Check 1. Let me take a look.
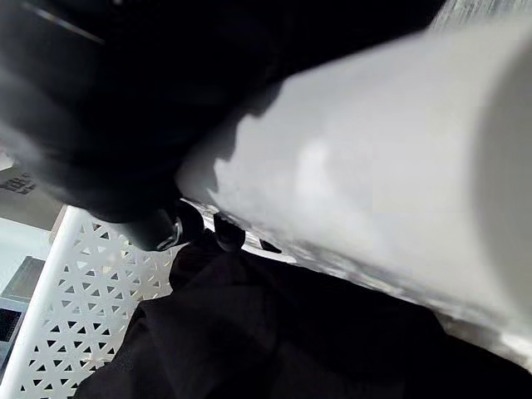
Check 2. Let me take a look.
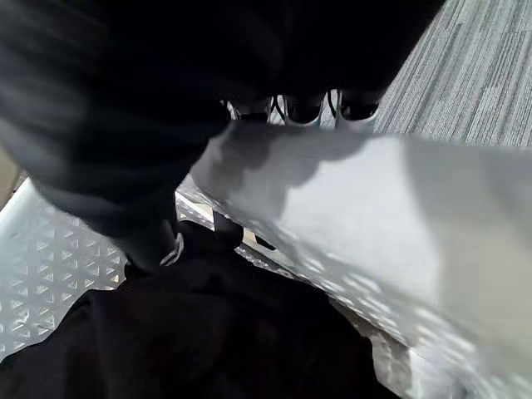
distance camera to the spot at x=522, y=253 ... 4 centimetres.
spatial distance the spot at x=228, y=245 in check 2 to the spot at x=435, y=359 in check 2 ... 11 centimetres.
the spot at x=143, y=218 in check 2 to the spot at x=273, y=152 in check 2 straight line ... 4 centimetres.
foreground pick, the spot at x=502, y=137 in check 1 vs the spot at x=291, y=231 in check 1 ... The spot at x=502, y=137 in check 1.
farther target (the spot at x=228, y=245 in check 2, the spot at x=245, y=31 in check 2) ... The spot at x=228, y=245 in check 2.
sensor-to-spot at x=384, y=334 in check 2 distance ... 15 centimetres.
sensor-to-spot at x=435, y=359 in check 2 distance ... 12 centimetres.
